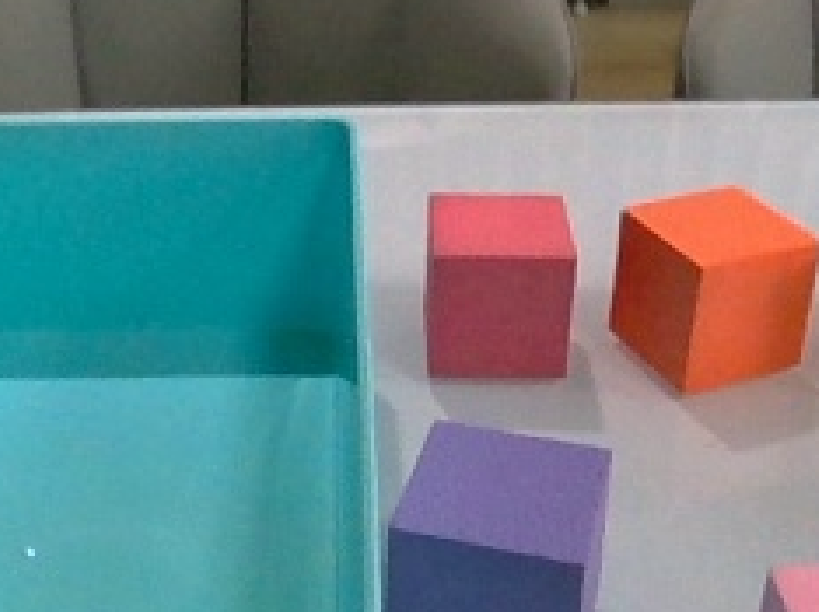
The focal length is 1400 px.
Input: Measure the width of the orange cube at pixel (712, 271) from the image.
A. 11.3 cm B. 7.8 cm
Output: B.
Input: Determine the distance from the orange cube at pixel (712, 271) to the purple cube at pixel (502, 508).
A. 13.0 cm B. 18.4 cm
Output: B.
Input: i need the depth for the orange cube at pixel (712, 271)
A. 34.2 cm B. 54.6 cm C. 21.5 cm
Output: B.
